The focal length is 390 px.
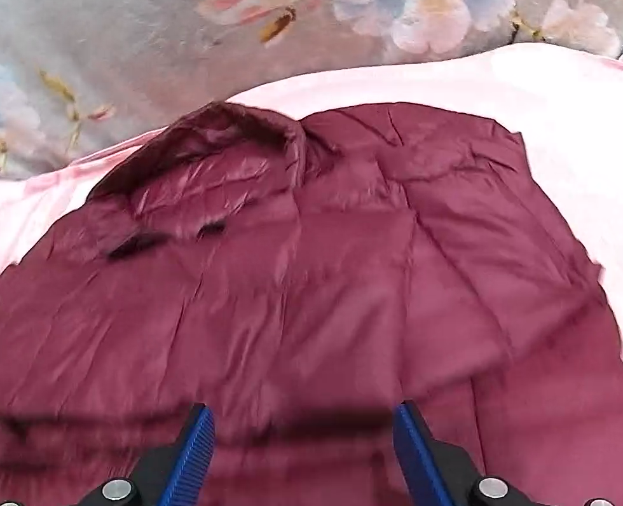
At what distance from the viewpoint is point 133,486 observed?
6.8 centimetres

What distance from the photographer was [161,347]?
0.778 ft

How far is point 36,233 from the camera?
0.430 metres

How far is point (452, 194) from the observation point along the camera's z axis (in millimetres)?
234

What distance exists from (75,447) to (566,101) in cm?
51.4

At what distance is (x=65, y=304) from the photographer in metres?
0.305

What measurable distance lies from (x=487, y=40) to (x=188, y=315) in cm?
47.5

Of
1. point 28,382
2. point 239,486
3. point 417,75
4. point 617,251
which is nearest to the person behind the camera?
point 239,486

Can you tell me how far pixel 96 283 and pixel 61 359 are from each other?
3.15 inches

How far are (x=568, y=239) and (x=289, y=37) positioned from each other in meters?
0.376

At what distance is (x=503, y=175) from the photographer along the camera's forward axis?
234 mm

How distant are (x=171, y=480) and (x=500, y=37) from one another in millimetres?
552

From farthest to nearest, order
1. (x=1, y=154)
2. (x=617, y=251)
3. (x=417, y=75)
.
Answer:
(x=1, y=154) → (x=417, y=75) → (x=617, y=251)

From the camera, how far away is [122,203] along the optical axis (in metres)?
0.374

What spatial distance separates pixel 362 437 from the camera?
15.3cm

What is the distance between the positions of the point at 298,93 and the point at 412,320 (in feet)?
1.080

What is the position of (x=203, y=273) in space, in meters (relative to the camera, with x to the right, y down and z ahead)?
(-0.078, 0.014, 0.278)

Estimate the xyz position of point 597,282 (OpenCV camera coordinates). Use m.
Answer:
(0.151, 0.009, 0.167)

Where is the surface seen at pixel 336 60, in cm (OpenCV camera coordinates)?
(3.2, -24.3, 45.1)

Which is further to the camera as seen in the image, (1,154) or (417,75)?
(1,154)

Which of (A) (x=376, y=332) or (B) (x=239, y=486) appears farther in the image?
(A) (x=376, y=332)

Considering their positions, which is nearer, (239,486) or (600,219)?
(239,486)

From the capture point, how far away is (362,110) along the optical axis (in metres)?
0.329
